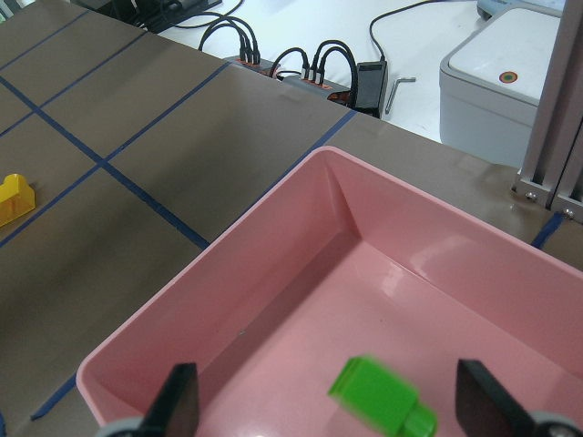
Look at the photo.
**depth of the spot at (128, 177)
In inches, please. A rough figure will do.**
About 21 inches from the camera.

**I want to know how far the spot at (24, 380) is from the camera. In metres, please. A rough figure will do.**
I'd estimate 0.40 metres.

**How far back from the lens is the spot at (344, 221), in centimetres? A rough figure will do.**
It's about 39 centimetres away.

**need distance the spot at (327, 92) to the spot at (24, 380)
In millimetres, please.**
About 498 millimetres apart.

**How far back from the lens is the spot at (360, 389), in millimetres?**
Roughly 274 millimetres.

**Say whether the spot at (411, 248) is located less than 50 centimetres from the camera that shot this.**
Yes.

